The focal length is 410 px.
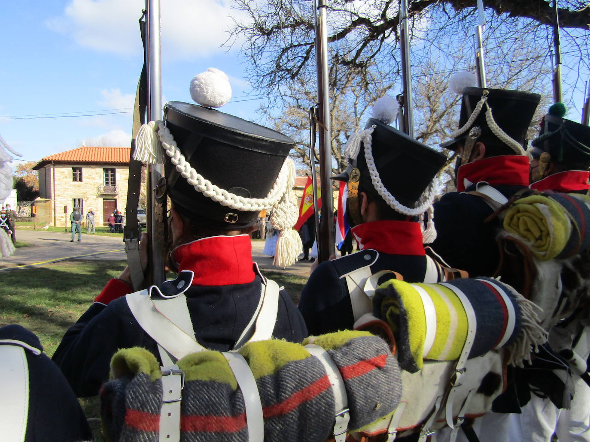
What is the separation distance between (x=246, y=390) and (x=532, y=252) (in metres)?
1.25

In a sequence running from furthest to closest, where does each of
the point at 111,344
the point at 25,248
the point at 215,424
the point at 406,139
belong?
1. the point at 25,248
2. the point at 406,139
3. the point at 111,344
4. the point at 215,424

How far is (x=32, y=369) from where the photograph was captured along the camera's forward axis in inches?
31.3

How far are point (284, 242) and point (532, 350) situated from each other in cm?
105

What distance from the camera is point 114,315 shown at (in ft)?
4.26

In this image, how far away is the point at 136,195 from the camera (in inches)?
76.1

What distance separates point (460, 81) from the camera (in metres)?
2.98

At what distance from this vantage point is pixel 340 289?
69.8 inches

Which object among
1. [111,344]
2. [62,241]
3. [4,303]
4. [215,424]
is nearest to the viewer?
[215,424]

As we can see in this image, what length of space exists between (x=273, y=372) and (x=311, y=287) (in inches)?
45.0

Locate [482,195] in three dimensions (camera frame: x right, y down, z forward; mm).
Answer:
(1065, -146, 2311)

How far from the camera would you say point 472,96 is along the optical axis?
2.74 m

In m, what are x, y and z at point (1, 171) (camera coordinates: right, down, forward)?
(-1.07, -0.18, 1.48)

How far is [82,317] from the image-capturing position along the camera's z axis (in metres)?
1.52

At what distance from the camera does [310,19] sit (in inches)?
231

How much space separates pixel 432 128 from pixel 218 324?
63.4 feet

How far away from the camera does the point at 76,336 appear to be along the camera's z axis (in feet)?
4.53

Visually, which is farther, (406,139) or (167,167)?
(406,139)

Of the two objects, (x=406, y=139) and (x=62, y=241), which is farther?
(x=62, y=241)

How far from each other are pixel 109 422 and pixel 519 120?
2863 mm

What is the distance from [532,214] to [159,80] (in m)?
1.66

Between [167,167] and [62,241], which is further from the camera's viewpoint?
[62,241]

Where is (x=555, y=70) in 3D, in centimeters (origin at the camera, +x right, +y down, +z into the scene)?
(294, -171, 461)
